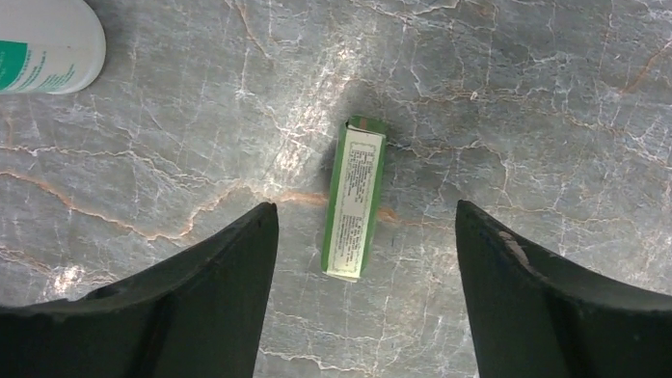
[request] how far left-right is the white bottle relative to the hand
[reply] Left 117 mm
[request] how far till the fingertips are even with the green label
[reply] 35 mm
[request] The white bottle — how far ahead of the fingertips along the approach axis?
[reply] 46 mm
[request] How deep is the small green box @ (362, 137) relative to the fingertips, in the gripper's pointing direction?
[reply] 19 mm
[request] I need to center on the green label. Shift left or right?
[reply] Left
